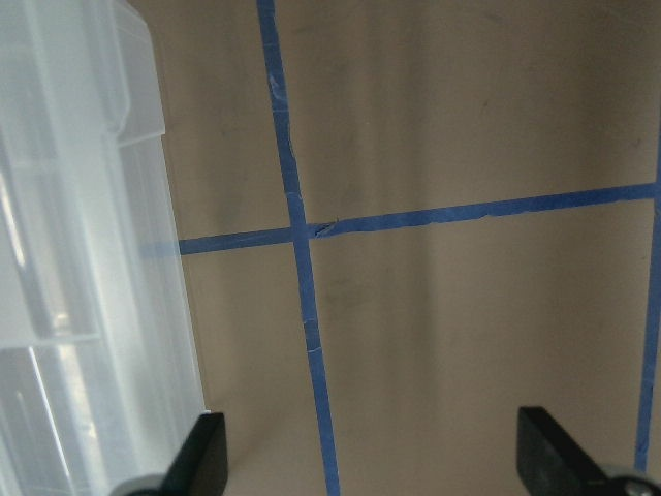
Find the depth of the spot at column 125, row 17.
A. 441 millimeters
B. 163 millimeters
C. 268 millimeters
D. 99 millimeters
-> C
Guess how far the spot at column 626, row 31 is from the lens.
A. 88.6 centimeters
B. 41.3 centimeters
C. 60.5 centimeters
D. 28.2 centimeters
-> D
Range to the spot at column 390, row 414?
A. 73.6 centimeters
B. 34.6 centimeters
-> B
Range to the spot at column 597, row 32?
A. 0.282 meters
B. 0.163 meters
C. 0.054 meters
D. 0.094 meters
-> A
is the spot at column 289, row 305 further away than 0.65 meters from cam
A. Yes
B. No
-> B
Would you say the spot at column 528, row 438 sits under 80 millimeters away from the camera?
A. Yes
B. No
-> B
